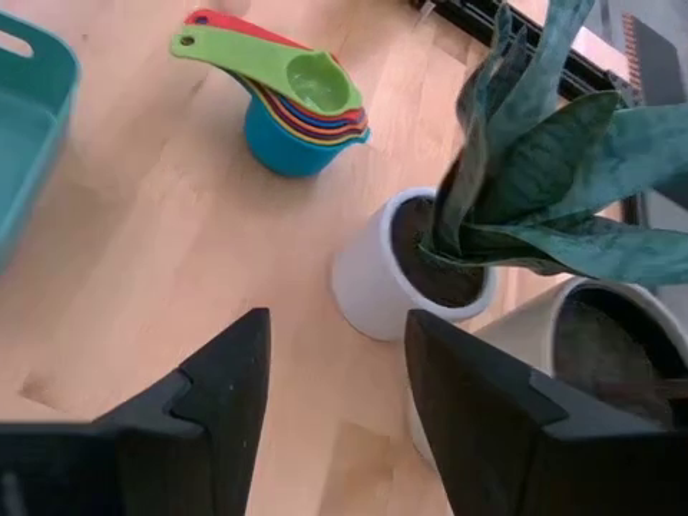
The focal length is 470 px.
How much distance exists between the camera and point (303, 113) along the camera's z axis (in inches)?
12.61

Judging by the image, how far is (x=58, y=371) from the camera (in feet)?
0.794

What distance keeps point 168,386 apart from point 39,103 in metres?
0.311

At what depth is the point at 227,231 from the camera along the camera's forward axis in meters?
0.329

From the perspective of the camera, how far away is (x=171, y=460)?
0.043 meters

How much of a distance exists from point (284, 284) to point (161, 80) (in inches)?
7.48

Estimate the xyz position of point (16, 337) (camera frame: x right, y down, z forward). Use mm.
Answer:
(-183, 45, 238)

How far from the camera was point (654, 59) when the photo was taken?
393.8 cm

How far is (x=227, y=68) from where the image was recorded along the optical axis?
0.300 meters

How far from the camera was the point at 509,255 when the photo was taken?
9.82 inches

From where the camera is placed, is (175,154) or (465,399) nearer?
(465,399)

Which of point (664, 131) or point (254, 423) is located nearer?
point (254, 423)

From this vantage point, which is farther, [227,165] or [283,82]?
[227,165]

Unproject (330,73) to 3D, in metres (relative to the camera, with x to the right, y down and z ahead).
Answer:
(-0.011, -0.136, 0.340)

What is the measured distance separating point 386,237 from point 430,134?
22.4 centimetres

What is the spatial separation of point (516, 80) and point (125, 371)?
0.267 m

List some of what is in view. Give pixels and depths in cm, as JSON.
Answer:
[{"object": "plant pots", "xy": [403, 280], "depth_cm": 29.5}]

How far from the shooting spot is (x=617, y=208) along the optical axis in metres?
0.599
